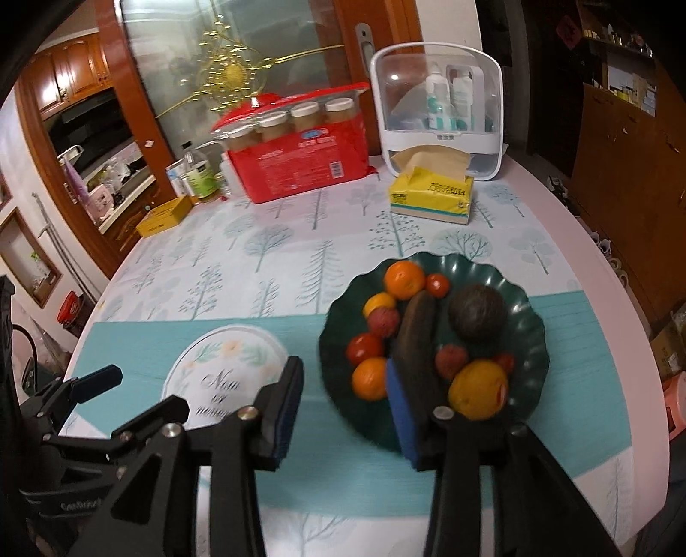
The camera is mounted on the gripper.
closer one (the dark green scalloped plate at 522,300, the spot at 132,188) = the dark green scalloped plate at 522,300
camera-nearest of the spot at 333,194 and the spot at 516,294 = the spot at 516,294
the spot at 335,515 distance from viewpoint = 172 mm
